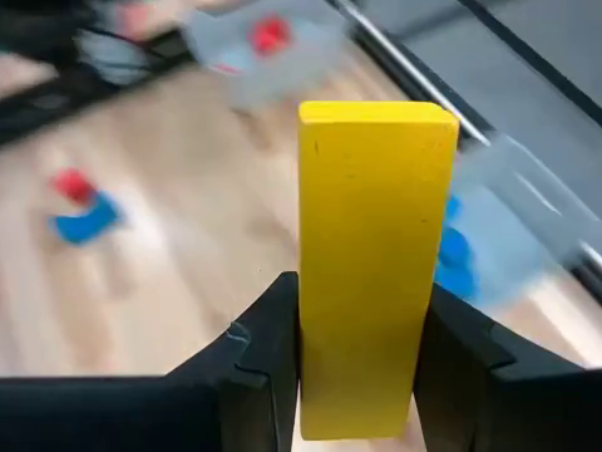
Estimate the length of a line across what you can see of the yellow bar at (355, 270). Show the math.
True size ≈ 2.2 cm
Edges: (299, 270), (434, 270)
Size in pixels = 434 − 299 = 135 px
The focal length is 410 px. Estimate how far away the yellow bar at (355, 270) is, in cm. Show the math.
Distance = focal length × true size / size in pixels = 410 × 2.2 / 135 = 6.7 cm
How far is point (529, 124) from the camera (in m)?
1.56
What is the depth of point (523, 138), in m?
1.54
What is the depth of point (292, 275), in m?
0.10
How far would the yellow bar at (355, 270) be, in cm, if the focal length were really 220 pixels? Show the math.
Distance = focal length × true size / size in pixels = 220 × 2.2 / 135 = 3.6 cm
